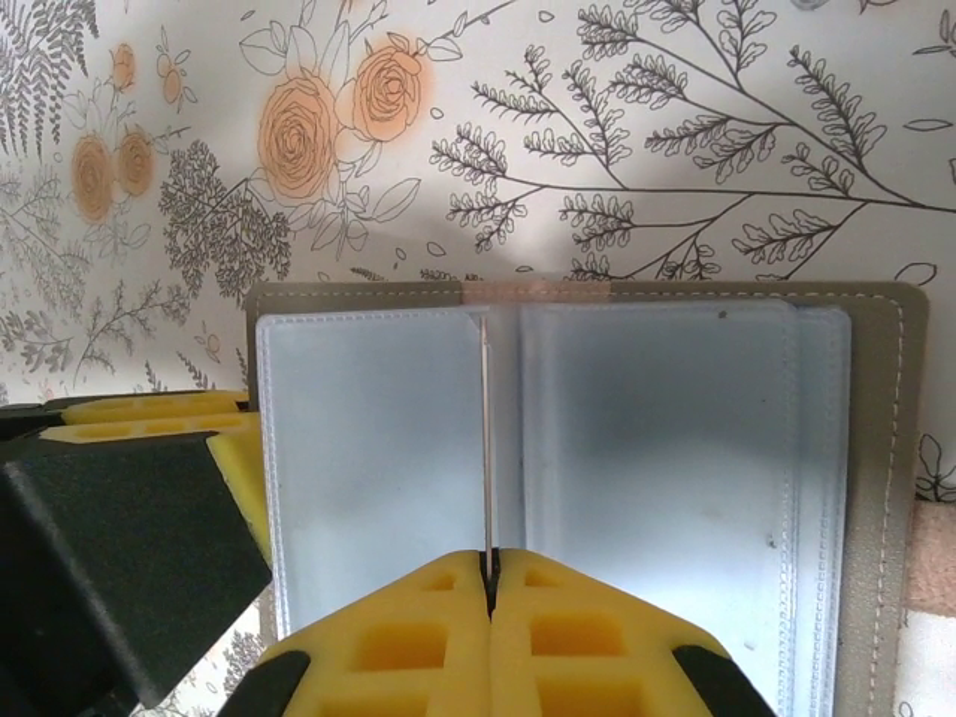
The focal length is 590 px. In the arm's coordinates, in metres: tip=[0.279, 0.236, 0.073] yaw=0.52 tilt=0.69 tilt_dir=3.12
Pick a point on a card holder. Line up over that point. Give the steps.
Card holder: pixel (882, 495)
Spot straight below the gripper: (605, 498)
Gap right in the image: about 0.051 m
Gap up in the image: about 0.005 m
Image right, in the arm's axes = (cos(yaw), sin(yaw)) = (cos(0.52), sin(0.52)) = (0.868, 0.497)
Image up, in the arm's axes = (-sin(yaw), cos(yaw)) = (-0.497, 0.868)
Move = gap right * image right + gap up * image up = 0.051 * (0.868, 0.497) + 0.005 * (-0.497, 0.868) = (0.042, 0.030) m
New position = tip + move = (0.279, 0.236) + (0.042, 0.030) = (0.321, 0.266) m
Length of the move = sqrt(0.042^2 + 0.030^2) = 0.052 m
Already lined up (within 0.02 m)? 0.052 >= 0.02, so no
